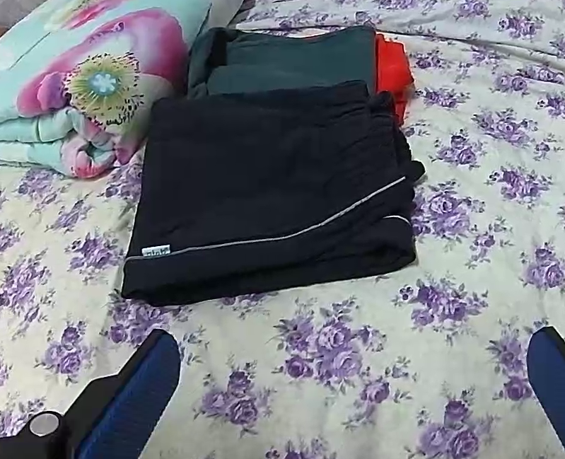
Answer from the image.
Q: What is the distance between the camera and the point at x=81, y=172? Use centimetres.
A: 46.3 centimeters
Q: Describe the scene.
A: Folded clothes and a folded quilt with large flowers lie on a cream sheet with a purple floral print. A black garment with light piping is in the middle, with dark green and red-orange fabric behind it. Two blue and black gripper fingers show at the lower edges.
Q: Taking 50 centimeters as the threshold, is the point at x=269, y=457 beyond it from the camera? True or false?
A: false
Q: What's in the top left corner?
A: It's a folded mint-green quilt with a large pink flower pattern.
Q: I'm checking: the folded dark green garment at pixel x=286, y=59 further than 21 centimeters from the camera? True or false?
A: true
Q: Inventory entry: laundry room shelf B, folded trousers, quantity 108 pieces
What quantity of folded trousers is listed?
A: 108 pieces
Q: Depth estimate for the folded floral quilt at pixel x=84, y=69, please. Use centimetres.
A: 43.3 centimeters
